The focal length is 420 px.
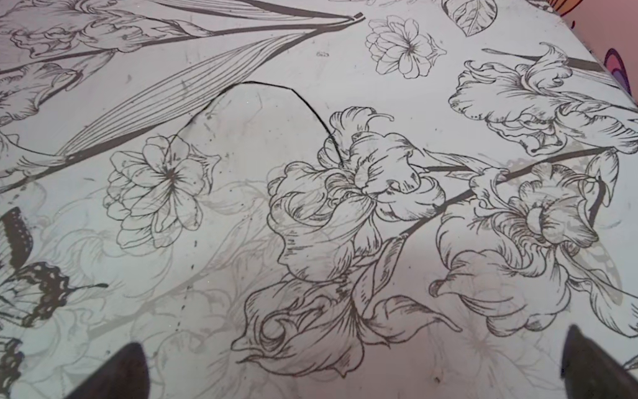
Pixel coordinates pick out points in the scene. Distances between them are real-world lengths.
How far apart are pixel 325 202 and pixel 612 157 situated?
0.172 metres

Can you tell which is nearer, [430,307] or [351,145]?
[430,307]

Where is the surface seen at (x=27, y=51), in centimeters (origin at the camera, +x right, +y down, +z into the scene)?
(-18.5, -9.0, 27.4)

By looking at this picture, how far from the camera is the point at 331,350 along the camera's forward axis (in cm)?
18.3

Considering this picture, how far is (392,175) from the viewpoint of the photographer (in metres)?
0.226

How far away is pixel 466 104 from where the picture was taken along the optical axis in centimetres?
25.4

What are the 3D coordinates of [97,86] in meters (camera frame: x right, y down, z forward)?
(-0.132, -0.065, 0.259)

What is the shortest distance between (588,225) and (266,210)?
0.165 metres

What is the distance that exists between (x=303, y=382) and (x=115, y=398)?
0.315 ft

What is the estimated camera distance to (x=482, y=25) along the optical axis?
0.298m

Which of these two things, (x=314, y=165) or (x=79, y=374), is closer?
(x=79, y=374)

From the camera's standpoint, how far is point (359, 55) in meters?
0.277

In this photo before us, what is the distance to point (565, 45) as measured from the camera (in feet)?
0.943

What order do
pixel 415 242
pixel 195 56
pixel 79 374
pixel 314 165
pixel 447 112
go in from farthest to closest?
pixel 195 56 > pixel 447 112 > pixel 314 165 > pixel 415 242 > pixel 79 374

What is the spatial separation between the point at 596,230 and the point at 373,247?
0.116 meters

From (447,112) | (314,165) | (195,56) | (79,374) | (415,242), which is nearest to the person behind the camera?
(79,374)

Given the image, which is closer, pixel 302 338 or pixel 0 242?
pixel 302 338

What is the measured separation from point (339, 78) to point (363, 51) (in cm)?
3.2

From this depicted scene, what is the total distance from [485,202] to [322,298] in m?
0.097

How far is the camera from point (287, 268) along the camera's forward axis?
0.201 meters

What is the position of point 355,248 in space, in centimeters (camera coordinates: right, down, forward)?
(1.8, 2.0, 20.6)

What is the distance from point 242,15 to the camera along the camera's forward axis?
0.299m

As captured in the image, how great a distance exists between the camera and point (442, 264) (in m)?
0.201
